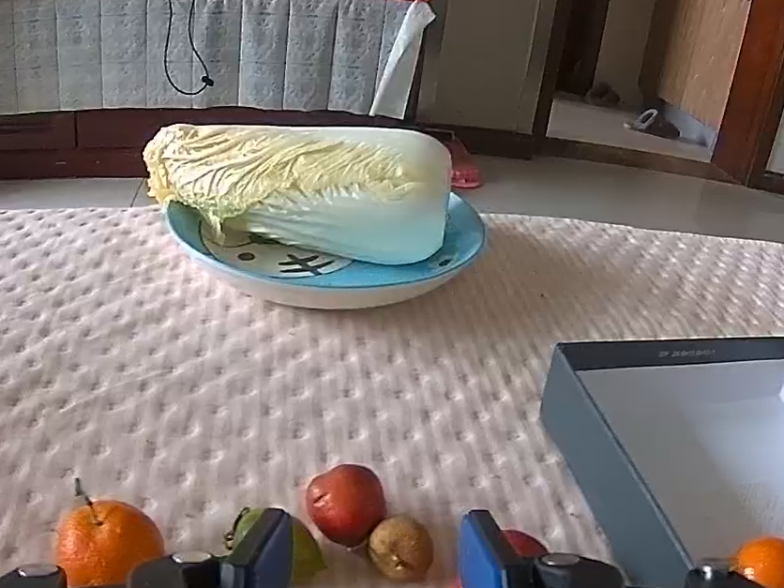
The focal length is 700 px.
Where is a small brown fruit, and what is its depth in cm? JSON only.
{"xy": [399, 547], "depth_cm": 24.3}
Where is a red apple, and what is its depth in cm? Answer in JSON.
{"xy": [347, 503], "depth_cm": 25.0}
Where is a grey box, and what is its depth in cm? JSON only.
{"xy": [603, 432], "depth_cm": 27.6}
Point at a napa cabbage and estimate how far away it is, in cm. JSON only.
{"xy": [300, 188], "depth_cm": 40.0}
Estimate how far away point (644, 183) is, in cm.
227.2
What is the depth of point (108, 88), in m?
1.538
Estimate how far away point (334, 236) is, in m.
0.413
